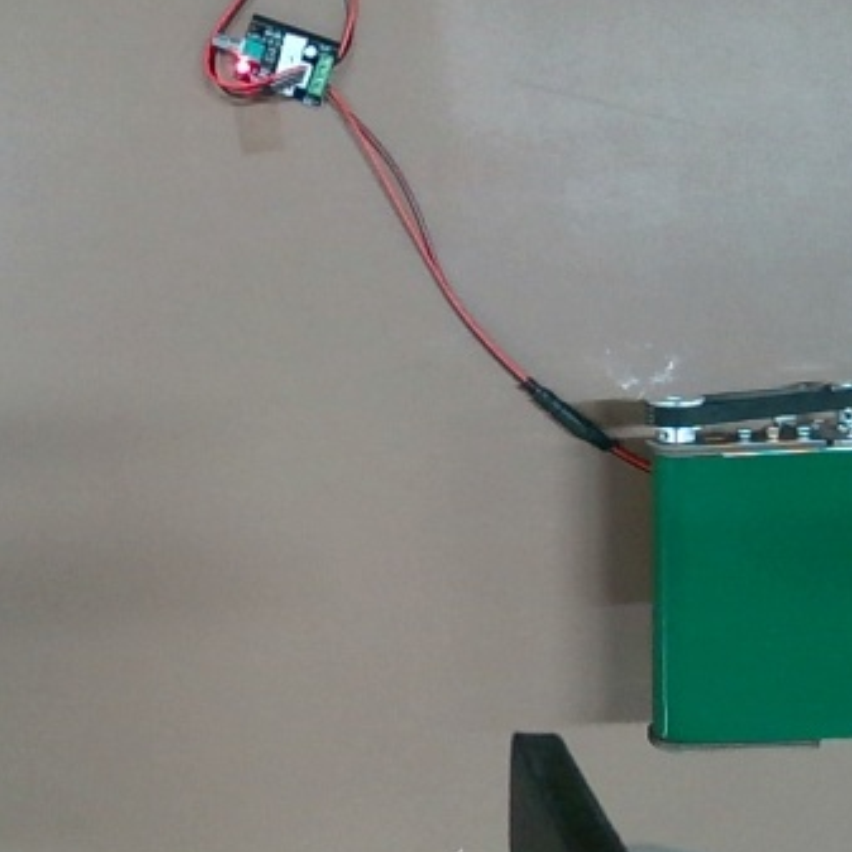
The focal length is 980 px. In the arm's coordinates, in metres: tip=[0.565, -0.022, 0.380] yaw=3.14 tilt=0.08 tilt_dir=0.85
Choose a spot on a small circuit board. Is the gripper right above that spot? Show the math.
Small circuit board: pixel (276, 49)
Spot straight below the gripper: (306, 399)
Offset right in the image: about -0.012 m
Offset up in the image: about 0.187 m
Image right, in the arm's axes = (cos(yaw), sin(yaw)) = (cos(3.14), sin(3.14)) = (-1.000, 0.002)
Image up, in the arm's axes = (-sin(yaw), cos(yaw)) = (-0.002, -1.000)
Move = offset right * image right + offset up * image up = -0.012 * (-1.000, 0.002) + 0.187 * (-0.002, -1.000) = (0.012, -0.187) m
New position = tip + move = (0.565, -0.022) + (0.012, -0.187) = (0.577, -0.209) m
Distance to move = sqrt(0.012^2 + (-0.187)^2) = 0.187 m
Lined up (within 0.02 m)? 0.187 >= 0.02, so no
